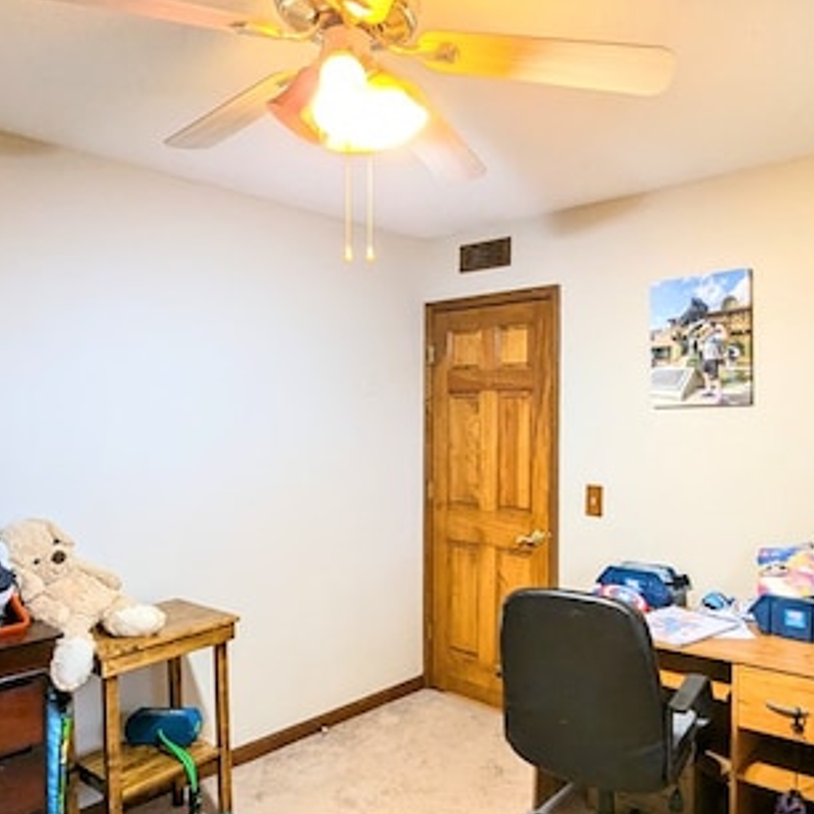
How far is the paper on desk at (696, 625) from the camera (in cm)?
250.8
